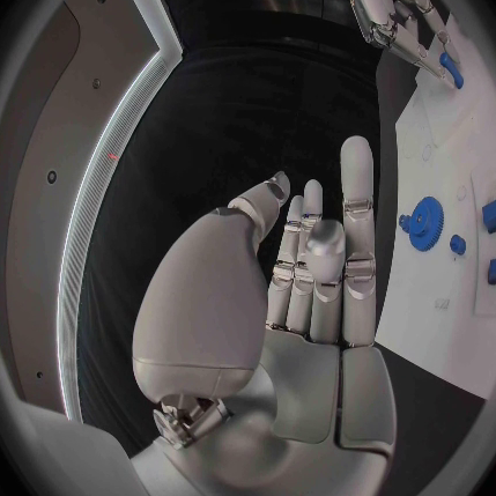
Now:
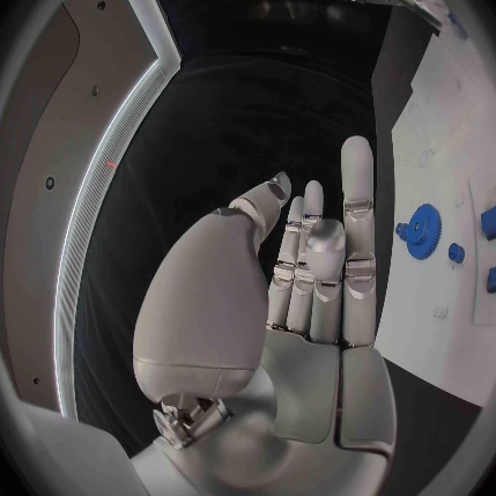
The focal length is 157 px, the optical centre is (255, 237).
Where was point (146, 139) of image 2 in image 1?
[147, 132]
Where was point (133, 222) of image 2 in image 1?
[135, 215]
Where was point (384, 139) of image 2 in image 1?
[387, 132]
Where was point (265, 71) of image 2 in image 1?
[267, 63]
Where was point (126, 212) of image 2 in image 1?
[128, 205]
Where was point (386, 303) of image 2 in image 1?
[387, 295]
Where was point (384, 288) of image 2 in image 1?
[386, 279]
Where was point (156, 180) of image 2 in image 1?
[158, 173]
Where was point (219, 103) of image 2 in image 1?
[221, 96]
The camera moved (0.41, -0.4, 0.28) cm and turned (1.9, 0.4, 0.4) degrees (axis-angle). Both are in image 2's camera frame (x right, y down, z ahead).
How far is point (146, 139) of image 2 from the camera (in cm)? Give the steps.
Match in image 1: (147, 132)
Lens distortion: too large to triangulate
Estimated depth ≈ 92.8 cm
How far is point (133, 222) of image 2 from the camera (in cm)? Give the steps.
Match in image 1: (135, 215)
Lens distortion: too large to triangulate
Estimated depth ≈ 74.2 cm
